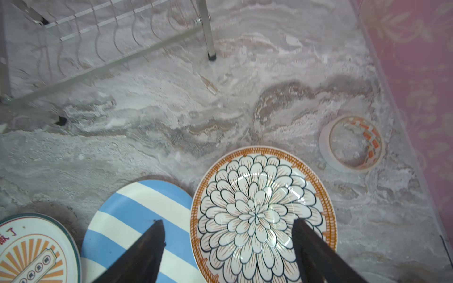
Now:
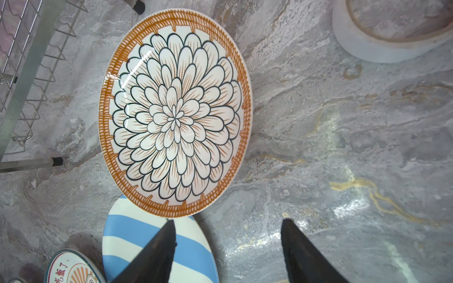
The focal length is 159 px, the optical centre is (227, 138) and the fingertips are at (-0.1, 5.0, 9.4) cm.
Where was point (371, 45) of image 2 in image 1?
[333, 160]
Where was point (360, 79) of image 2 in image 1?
[323, 171]
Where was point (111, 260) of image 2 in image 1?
[96, 238]
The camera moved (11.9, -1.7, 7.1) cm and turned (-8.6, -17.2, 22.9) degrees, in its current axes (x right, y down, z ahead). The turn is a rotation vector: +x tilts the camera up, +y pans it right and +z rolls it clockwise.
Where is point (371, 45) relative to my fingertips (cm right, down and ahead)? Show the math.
Match in image 1: (333, 160)
Lens distortion: small, but non-square pixels can throw off triangulation
Depth by eye ~ 11.5 cm
Right of the camera ~ 10.4 cm
Down from the camera ~ -6.3 cm
Offset = (right, down, depth) - fingertips = (10.4, -6.3, 11.5) - (-0.1, 5.0, 9.4) = (10.5, -11.3, 2.1) cm
Is that point where the fingertips would close? no
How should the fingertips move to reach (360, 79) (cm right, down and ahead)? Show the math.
Match in image 1: (323, 171)
Lens distortion: small
Without the rotation = (323, 171) rotated by (8.6, 17.2, -22.9) degrees = (407, 91)
Parallax in x = 407 - 360 = 47 px
Pixels from centre = 407 - 227 = 180 px
Depth = (focal length * move right - pixels from centre * move ahead) / parallax = (159 * 11.9 - 180 * 7.1) / 47 = (1892.1 - 1278) / 47 = 614.1 / 47 = 13.1 cm
Right of the camera ~ 11.0 cm
Down from the camera ~ -4.5 cm
Offset = (right, down, depth) - fingertips = (11.0, -4.5, 13.1) - (-0.1, 5.0, 9.4) = (11.1, -9.5, 3.7) cm
Is that point where the fingertips would close? no
